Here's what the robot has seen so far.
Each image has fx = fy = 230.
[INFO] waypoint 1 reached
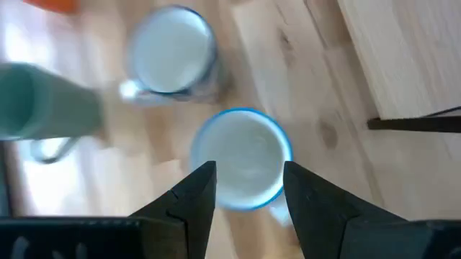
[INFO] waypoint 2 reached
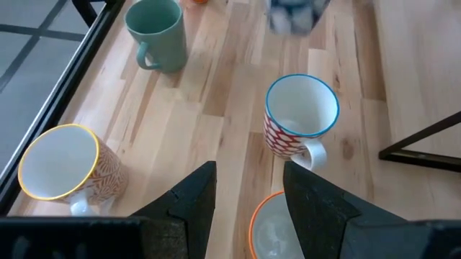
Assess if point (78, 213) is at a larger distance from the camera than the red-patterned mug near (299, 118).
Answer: Nope.
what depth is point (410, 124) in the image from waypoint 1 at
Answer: 9.1 in.
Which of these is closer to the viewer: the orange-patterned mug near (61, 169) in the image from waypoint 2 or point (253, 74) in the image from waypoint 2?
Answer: The orange-patterned mug near (61, 169) in the image from waypoint 2.
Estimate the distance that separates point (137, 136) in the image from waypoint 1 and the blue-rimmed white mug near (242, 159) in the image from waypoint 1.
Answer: 7.4 in.
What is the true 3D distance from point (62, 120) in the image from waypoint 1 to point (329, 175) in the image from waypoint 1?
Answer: 12.7 in.
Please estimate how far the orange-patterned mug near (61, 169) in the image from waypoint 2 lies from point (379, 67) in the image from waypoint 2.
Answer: 20.3 in.
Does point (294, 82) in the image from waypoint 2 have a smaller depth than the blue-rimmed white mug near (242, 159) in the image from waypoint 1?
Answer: Nope.
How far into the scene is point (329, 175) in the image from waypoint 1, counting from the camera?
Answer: 11.0 in.
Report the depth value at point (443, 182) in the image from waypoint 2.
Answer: 13.0 in.
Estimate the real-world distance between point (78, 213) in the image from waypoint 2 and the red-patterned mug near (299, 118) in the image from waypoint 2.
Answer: 11.2 in.
